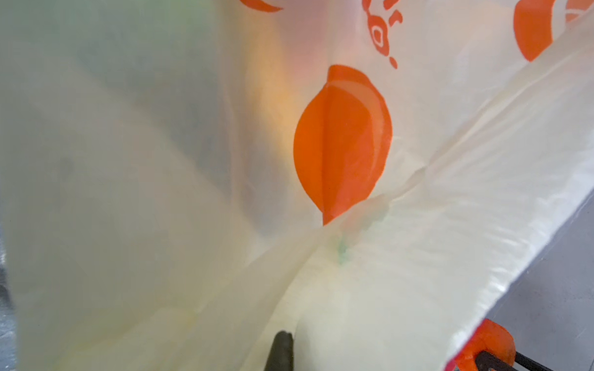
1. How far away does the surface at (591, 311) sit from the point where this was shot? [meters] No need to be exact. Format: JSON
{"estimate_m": 0.68}
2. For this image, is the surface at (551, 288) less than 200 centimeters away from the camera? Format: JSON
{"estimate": true}
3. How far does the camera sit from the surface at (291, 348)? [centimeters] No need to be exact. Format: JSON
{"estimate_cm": 9}
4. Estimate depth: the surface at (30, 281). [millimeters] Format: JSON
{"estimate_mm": 133}
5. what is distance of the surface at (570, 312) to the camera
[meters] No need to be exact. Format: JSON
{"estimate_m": 0.70}
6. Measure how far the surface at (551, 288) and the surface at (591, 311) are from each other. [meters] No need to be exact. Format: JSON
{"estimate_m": 0.07}
